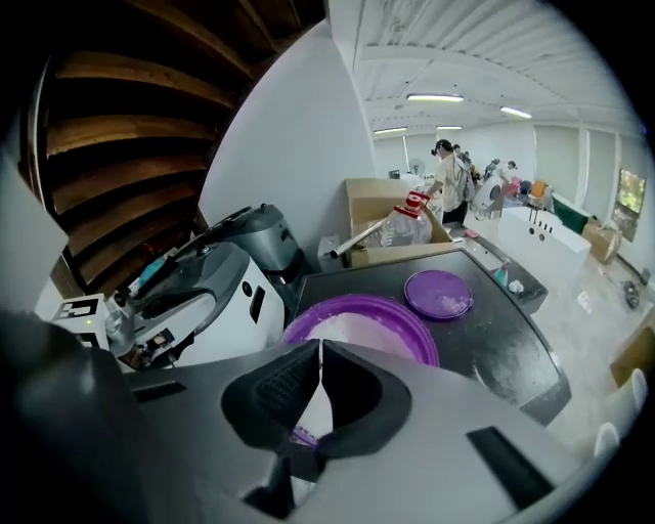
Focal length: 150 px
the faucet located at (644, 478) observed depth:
Not in the image.
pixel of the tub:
(394, 317)
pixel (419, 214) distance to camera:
557 millimetres.
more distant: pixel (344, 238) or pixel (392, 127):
Pixel (392, 127).
